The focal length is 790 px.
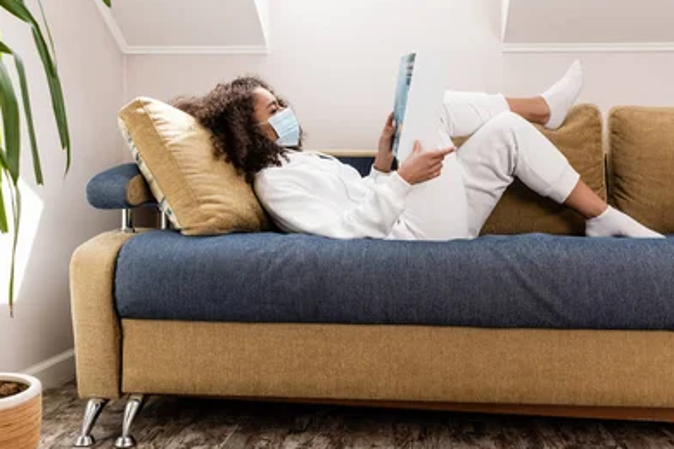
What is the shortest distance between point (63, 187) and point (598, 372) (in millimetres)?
1651

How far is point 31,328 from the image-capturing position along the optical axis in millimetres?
2293

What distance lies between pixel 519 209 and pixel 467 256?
660 mm

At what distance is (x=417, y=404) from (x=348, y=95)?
4.71 feet

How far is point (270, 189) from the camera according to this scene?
2010 mm

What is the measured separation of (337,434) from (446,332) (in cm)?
35

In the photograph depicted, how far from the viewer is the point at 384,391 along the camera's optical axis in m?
1.76

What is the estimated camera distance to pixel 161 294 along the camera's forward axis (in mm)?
1774

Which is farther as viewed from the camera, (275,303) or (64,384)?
(64,384)

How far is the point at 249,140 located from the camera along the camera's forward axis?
80.6 inches

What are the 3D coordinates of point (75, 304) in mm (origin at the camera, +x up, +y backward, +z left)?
(-182, -1832, 593)

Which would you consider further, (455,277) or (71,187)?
(71,187)

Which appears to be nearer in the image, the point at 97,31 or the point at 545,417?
the point at 545,417

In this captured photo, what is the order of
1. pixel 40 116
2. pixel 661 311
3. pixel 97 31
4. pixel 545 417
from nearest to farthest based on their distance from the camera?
pixel 661 311
pixel 545 417
pixel 40 116
pixel 97 31

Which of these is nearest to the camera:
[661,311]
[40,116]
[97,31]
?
[661,311]

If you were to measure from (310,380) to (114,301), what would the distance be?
477 millimetres

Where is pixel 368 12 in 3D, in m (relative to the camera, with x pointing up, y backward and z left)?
(0.79, -2.91, -0.12)

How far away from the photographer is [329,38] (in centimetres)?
294

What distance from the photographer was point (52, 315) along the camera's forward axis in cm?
242

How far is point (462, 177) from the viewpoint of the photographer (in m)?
2.05

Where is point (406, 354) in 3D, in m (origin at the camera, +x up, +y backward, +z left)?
(-0.29, -1.74, -0.15)

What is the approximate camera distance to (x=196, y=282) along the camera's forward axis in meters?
1.76

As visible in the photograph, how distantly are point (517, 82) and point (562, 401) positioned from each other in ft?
4.83
